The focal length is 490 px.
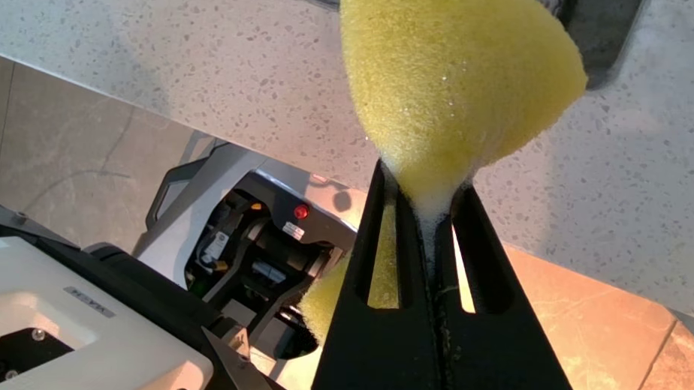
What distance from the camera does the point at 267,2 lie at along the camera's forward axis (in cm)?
29.9

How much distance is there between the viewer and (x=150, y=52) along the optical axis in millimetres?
323

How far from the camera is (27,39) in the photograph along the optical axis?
0.340m

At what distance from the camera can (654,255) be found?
27.8cm

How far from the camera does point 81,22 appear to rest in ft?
1.081

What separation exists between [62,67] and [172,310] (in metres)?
0.225

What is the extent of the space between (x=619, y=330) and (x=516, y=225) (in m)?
1.096

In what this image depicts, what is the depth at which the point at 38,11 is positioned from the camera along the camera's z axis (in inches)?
13.16

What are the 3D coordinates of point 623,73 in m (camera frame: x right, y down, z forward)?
(0.156, -0.069, 0.264)

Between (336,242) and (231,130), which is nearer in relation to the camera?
(231,130)

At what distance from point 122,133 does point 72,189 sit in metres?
0.244

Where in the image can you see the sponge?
[453,62]

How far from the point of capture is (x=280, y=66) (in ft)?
0.999

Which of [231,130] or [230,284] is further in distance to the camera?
[230,284]

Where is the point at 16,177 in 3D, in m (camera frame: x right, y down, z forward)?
(-0.986, -0.053, 1.484)

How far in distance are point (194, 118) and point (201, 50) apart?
4.4 cm

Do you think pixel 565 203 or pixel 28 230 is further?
pixel 28 230

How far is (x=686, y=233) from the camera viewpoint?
0.892 ft
